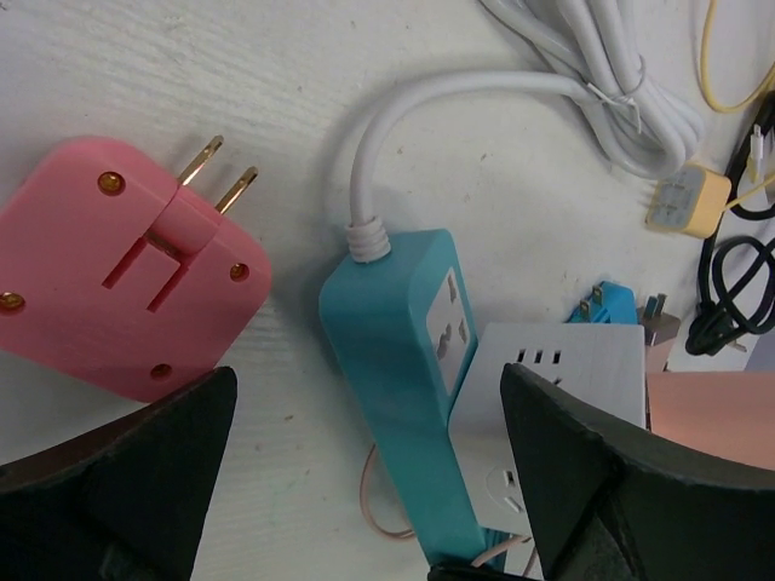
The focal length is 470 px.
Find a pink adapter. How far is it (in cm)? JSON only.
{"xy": [130, 287], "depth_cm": 11.6}
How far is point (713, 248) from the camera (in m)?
0.368
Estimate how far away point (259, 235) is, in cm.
15.3
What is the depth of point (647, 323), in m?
0.313
